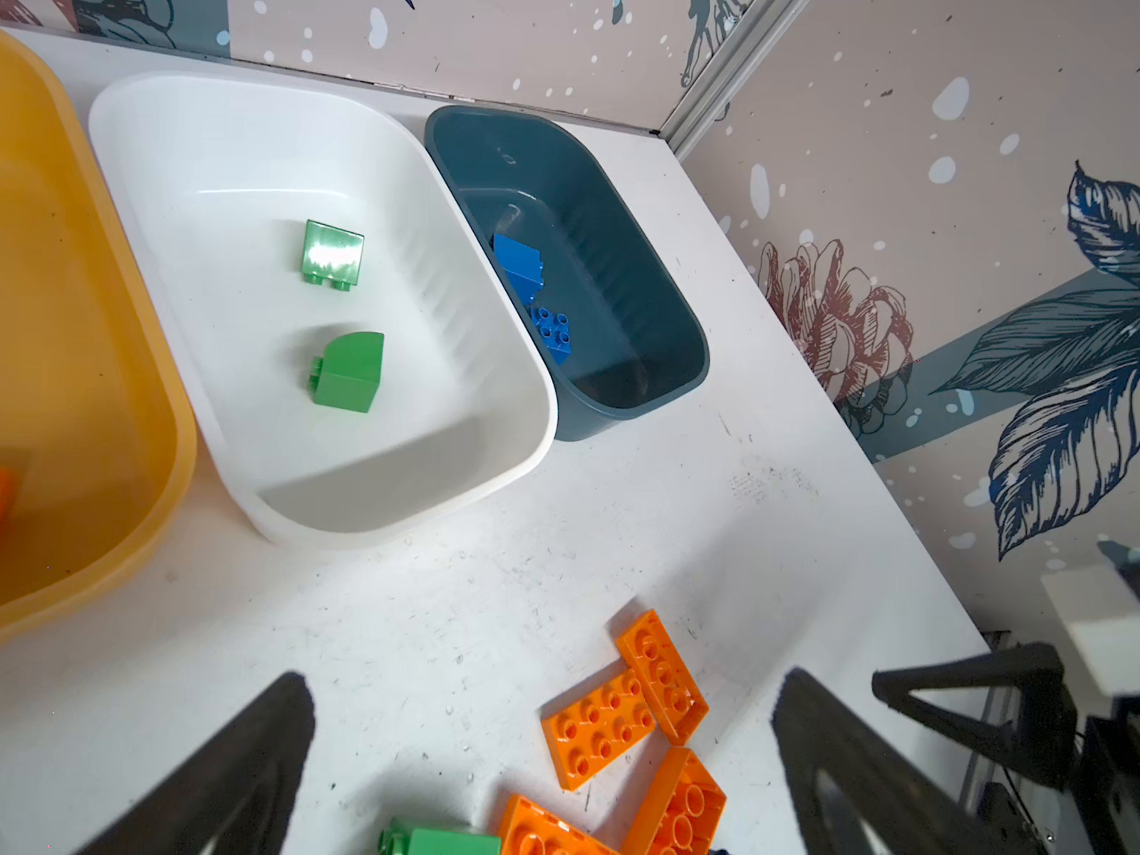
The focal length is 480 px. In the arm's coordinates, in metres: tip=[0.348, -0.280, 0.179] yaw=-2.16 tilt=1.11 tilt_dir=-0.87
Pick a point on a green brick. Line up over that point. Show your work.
Green brick: at (346, 372)
Going straight down, the gripper lands at: (358, 727)
Gap right in the picture: about -0.041 m
Gap up in the picture: about 0.144 m
Picture right, in the arm's axes = (cos(yaw), sin(yaw)) = (cos(-2.16), sin(-2.16)) = (-0.556, -0.831)
Picture up, in the arm's axes = (-sin(yaw), cos(yaw)) = (0.831, -0.556)
Move = gap right * picture right + gap up * picture up = -0.041 * (-0.556, -0.831) + 0.144 * (0.831, -0.556) = (0.142, -0.046) m
Target = tip + move = (0.348, -0.280) + (0.142, -0.046) = (0.490, -0.326) m
Distance to move = sqrt(0.142^2 + (-0.046)^2) = 0.149 m
Lined up before moving (within 0.02 m)? 0.149 >= 0.02, so no
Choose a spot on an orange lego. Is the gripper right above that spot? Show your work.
Orange lego: at (650, 654)
Going straight down, the gripper lands at: (358, 727)
Gap right in the picture: about 0.166 m
Gap up in the picture: about 0.036 m
Picture right, in the arm's axes = (cos(yaw), sin(yaw)) = (cos(-2.16), sin(-2.16)) = (-0.556, -0.831)
Picture up, in the arm's axes = (-sin(yaw), cos(yaw)) = (0.831, -0.556)
Move = gap right * picture right + gap up * picture up = 0.166 * (-0.556, -0.831) + 0.036 * (0.831, -0.556) = (-0.062, -0.158) m
Target = tip + move = (0.348, -0.280) + (-0.062, -0.158) = (0.286, -0.438) m
Distance to move = sqrt((-0.062)^2 + (-0.158)^2) = 0.170 m
Lined up (within 0.02 m)? 0.170 >= 0.02, so no
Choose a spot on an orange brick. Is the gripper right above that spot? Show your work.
Orange brick: at (598, 728)
Going straight down, the gripper lands at: (358, 727)
Gap right in the picture: about 0.124 m
Gap up in the picture: about 0.000 m
Picture right, in the arm's axes = (cos(yaw), sin(yaw)) = (cos(-2.16), sin(-2.16)) = (-0.556, -0.831)
Picture up, in the arm's axes = (-sin(yaw), cos(yaw)) = (0.831, -0.556)
Move = gap right * picture right + gap up * picture up = 0.124 * (-0.556, -0.831) + 0.000 * (0.831, -0.556) = (-0.069, -0.103) m
Target = tip + move = (0.348, -0.280) + (-0.069, -0.103) = (0.279, -0.383) m
Distance to move = sqrt((-0.069)^2 + (-0.103)^2) = 0.124 m
Lined up (within 0.02 m)? 0.124 >= 0.02, so no
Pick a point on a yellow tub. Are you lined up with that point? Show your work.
Yellow tub: at (18, 372)
Going straight down, the gripper lands at: (358, 727)
Gap right in the picture: about -0.166 m
Gap up in the picture: about 0.121 m
Picture right, in the arm's axes = (cos(yaw), sin(yaw)) = (cos(-2.16), sin(-2.16)) = (-0.556, -0.831)
Picture up, in the arm's axes = (-sin(yaw), cos(yaw)) = (0.831, -0.556)
Move = gap right * picture right + gap up * picture up = -0.166 * (-0.556, -0.831) + 0.121 * (0.831, -0.556) = (0.193, 0.071) m
Target = tip + move = (0.348, -0.280) + (0.193, 0.071) = (0.541, -0.209) m
Distance to move = sqrt(0.193^2 + 0.071^2) = 0.206 m
Lined up (within 0.02 m)? 0.206 >= 0.02, so no
